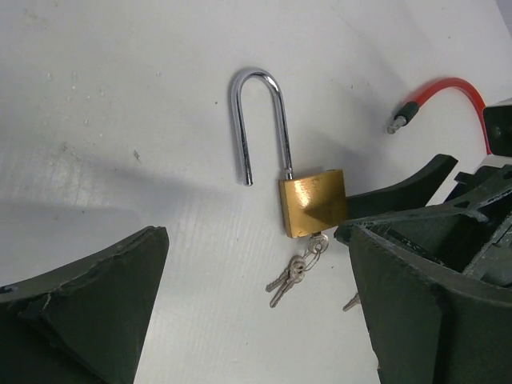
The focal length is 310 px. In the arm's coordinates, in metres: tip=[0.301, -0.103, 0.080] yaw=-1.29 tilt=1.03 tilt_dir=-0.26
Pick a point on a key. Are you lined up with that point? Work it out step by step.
Key: at (318, 242)
Where the gripper would land if it went straight down: (192, 219)
Gap right in the picture ≈ 0.119 m
Gap up in the picture ≈ -0.030 m
Picture right, in the arm's axes = (cos(yaw), sin(yaw)) = (cos(-1.29), sin(-1.29)) = (0.277, -0.961)
Picture up, in the arm's axes = (-sin(yaw), cos(yaw)) = (0.961, 0.277)
Move = gap right × picture right + gap up × picture up = 0.119 × (0.277, -0.961) + (-0.030) × (0.961, 0.277) = (0.004, -0.123) m
Target = tip + move = (0.301, -0.103) + (0.004, -0.123) = (0.305, -0.226) m
Distance to move = √(0.004² + (-0.123)²) = 0.123 m
Lined up (within 0.02 m)? 0.123 ≥ 0.02, so no
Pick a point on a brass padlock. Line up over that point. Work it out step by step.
Brass padlock: at (314, 202)
Where the gripper would land if it went straight down: (192, 219)
Gap right in the picture ≈ 0.095 m
Gap up in the picture ≈ 0.008 m
Picture right, in the arm's axes = (cos(yaw), sin(yaw)) = (cos(-1.29), sin(-1.29)) = (0.277, -0.961)
Picture up, in the arm's axes = (-sin(yaw), cos(yaw)) = (0.961, 0.277)
Move = gap right × picture right + gap up × picture up = 0.095 × (0.277, -0.961) + 0.008 × (0.961, 0.277) = (0.034, -0.089) m
Target = tip + move = (0.301, -0.103) + (0.034, -0.089) = (0.335, -0.192) m
Distance to move = √(0.034² + (-0.089)²) = 0.095 m
Lined up before moving (within 0.02 m)? 0.095 ≥ 0.02, so no
